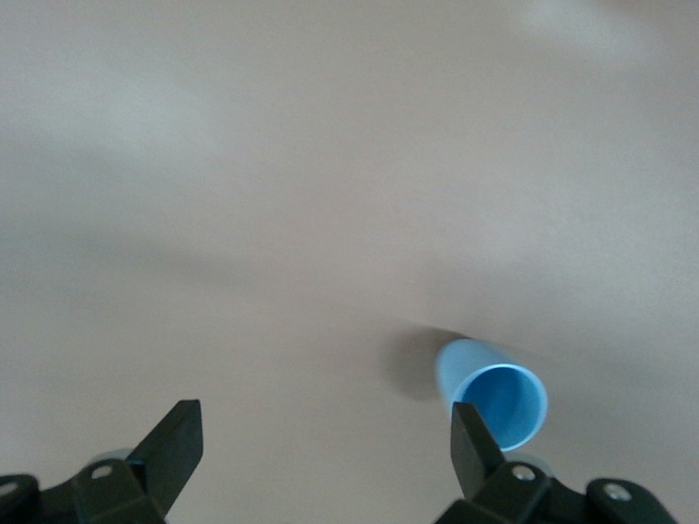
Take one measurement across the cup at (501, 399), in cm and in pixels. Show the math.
Physical span ≈ 11.2 cm
Edge pixels: (437, 357), (541, 426)
Span in the image = √((541 - 437)² + (426 - 357)²) = 125 px
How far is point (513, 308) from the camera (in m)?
0.427
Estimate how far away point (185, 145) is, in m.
0.390
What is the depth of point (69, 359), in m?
0.416
